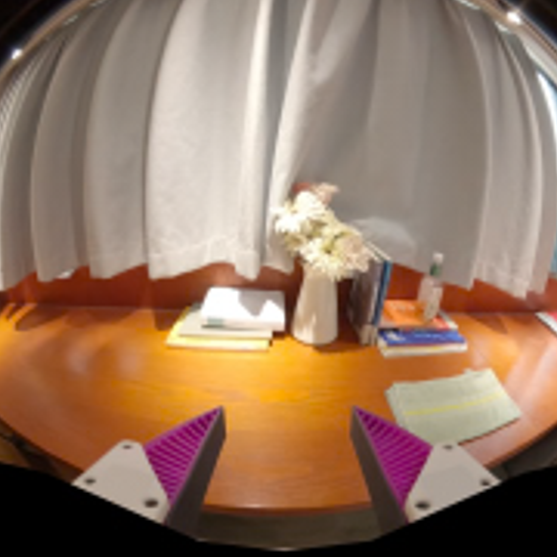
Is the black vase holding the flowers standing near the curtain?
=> The vase near the curtain is white, not black.
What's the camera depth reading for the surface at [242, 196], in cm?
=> 58.8
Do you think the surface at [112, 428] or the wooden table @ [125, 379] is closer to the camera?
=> surface at [112, 428]
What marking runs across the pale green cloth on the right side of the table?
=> A yellow stripe
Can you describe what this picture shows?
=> A gripper with two purple-lined fingers reaches over a wooden table holding a vase of flowers, books, a small bottle and a folded cloth, with pale curtains behind.
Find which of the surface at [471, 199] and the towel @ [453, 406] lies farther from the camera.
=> surface at [471, 199]
